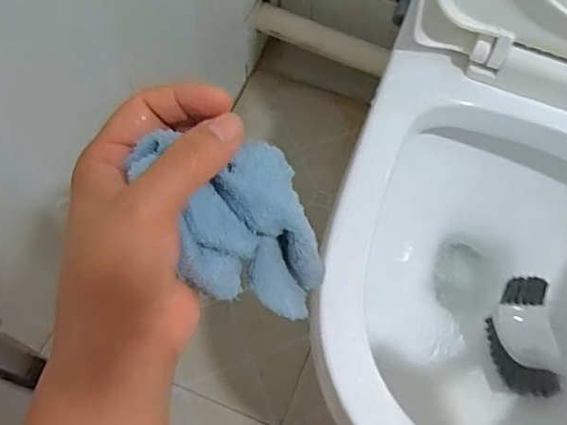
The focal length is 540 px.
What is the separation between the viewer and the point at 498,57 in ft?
1.759

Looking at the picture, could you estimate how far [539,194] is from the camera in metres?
0.663

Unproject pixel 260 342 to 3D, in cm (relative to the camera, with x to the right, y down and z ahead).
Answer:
(-3.3, 19.3, 80.1)

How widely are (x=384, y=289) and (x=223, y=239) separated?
0.411 metres

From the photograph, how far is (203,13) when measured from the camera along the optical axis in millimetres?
756

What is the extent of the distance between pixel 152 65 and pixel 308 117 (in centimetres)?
40.1

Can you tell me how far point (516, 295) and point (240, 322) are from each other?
0.394 meters

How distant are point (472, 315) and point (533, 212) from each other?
0.153m

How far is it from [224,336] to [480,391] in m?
0.373

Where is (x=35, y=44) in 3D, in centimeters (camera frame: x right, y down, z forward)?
(-22.7, -15.3, 49.4)

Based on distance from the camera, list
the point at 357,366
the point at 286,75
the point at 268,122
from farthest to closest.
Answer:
1. the point at 286,75
2. the point at 268,122
3. the point at 357,366

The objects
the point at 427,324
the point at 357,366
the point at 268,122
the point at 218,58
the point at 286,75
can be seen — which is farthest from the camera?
the point at 286,75

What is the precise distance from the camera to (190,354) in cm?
78.4

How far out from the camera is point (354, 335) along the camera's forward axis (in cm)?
43.8

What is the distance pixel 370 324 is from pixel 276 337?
25.3 cm

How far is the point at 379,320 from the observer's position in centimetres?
59.0

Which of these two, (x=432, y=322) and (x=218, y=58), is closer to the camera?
(x=432, y=322)

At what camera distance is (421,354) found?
0.579 m

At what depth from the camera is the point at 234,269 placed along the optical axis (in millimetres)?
258

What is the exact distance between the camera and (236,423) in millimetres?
758

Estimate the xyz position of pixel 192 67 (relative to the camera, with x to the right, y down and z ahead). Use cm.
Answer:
(-13.3, -21.2, 79.0)

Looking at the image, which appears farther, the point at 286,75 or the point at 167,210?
the point at 286,75

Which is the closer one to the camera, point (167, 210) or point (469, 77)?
point (167, 210)
